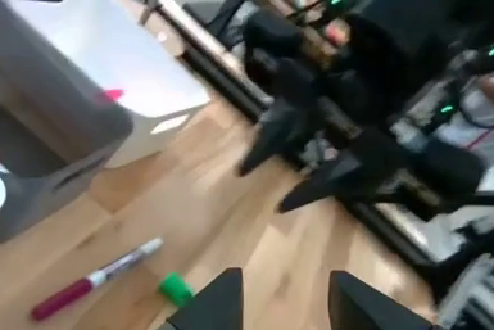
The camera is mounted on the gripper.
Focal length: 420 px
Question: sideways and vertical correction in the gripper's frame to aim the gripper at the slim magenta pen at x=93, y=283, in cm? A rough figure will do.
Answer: 14 to the left, then 10 down

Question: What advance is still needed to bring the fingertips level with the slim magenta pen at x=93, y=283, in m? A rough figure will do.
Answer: 0.19

